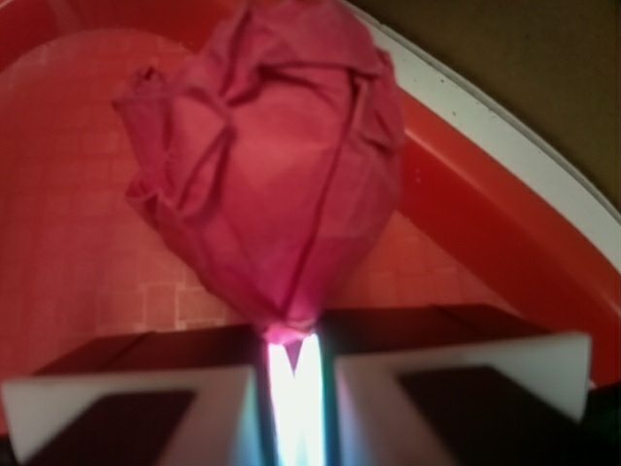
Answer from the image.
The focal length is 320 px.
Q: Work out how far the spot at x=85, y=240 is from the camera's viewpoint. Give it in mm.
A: 69
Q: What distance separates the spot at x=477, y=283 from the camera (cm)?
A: 8.2
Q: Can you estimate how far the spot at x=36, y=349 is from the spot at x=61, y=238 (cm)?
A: 2.5
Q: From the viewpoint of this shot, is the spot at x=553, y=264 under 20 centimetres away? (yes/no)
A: yes
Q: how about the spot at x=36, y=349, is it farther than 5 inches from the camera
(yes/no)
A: no
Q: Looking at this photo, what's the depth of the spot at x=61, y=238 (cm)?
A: 6.8
